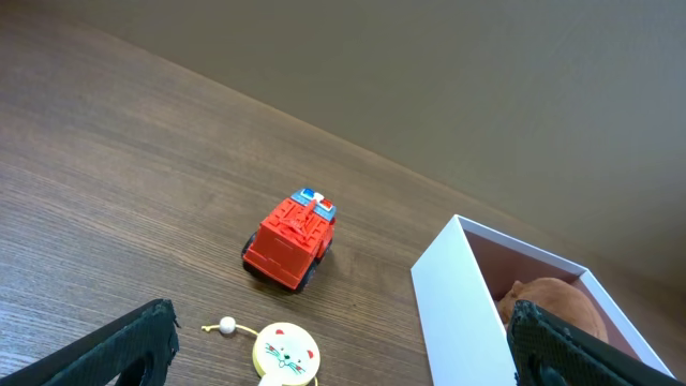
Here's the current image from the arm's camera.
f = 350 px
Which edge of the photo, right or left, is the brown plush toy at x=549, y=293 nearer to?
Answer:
right
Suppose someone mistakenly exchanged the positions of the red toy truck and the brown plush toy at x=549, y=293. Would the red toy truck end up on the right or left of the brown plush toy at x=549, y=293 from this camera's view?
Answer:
right
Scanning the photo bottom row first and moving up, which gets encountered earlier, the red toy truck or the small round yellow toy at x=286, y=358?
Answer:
the small round yellow toy
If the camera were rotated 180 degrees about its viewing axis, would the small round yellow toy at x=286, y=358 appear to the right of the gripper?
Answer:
yes
